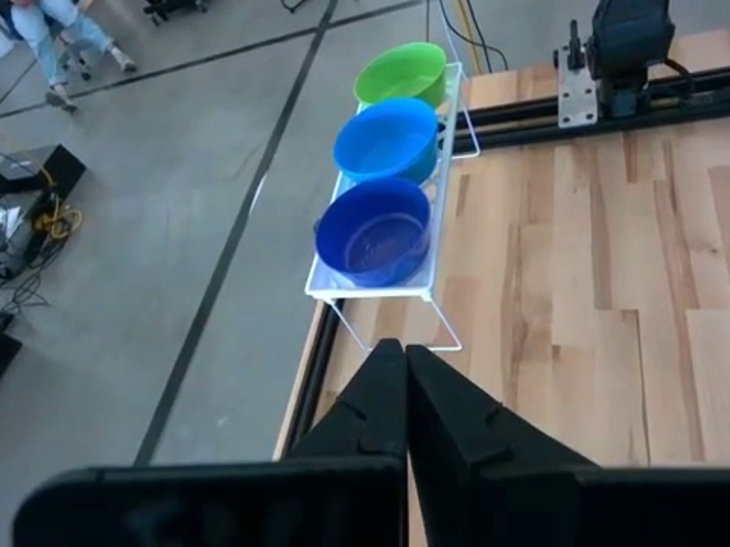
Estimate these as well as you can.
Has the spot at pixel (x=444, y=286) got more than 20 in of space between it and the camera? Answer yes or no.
yes
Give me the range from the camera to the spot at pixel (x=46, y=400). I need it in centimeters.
208.2 cm
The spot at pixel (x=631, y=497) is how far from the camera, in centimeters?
3.6 cm
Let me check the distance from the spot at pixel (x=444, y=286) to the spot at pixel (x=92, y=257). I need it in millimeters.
2476 mm
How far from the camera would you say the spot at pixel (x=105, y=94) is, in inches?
147.5 in
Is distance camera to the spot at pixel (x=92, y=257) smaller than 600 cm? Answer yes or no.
yes
